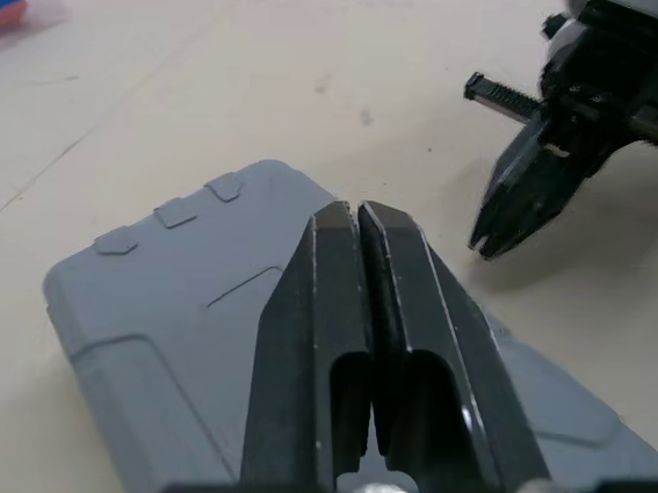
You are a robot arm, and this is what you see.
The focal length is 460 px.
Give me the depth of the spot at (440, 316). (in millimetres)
62
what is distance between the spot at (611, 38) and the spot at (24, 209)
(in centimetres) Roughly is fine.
34
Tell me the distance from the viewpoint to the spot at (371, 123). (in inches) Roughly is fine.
13
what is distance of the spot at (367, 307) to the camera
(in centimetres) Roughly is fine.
6
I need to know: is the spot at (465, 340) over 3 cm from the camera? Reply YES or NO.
YES.
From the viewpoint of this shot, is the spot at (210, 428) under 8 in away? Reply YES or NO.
YES.
